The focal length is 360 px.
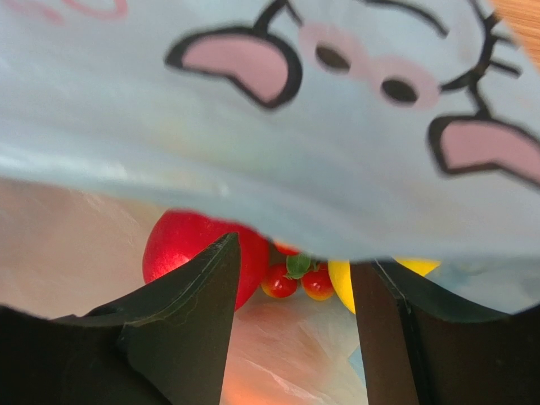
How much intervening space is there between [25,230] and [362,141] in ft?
1.021

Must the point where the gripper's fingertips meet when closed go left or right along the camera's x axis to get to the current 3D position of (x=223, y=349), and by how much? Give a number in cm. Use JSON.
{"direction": "left", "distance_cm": 2.5}

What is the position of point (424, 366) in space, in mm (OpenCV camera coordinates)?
(26, 28, 60)

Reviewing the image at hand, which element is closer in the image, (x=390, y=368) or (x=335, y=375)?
(x=390, y=368)

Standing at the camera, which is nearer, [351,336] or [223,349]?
[223,349]

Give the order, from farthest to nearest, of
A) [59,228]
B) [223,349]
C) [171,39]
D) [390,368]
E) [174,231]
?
[59,228]
[171,39]
[174,231]
[223,349]
[390,368]

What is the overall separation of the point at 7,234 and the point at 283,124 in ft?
0.913

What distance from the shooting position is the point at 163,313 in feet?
0.240

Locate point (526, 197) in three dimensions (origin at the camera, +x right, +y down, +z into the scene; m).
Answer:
(0.173, -0.003, 0.231)

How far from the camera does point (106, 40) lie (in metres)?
0.295

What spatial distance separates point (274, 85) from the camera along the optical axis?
0.892ft

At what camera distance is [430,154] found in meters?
0.247

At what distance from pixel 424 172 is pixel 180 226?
0.166m

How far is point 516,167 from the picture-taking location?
0.774 ft

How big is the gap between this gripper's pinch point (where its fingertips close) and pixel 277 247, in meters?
0.101

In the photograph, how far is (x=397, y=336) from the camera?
0.247 feet

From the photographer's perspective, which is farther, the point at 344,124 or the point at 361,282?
the point at 344,124

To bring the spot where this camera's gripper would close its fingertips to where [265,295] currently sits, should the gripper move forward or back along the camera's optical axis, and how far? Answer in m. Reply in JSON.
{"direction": "forward", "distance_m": 0.107}

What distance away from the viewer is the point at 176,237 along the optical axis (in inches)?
8.03

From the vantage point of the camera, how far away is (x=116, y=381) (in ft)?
0.190

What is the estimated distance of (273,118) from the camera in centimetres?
26.9

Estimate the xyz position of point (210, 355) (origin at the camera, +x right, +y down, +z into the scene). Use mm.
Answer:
(-16, 42, 101)

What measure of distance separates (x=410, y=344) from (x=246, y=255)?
152mm

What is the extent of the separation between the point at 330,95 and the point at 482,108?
0.355 feet

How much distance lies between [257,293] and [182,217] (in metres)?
0.083

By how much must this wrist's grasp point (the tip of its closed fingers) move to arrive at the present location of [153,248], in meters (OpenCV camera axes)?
(-0.074, 0.009, 0.057)

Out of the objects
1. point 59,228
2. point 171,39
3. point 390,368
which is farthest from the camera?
point 59,228
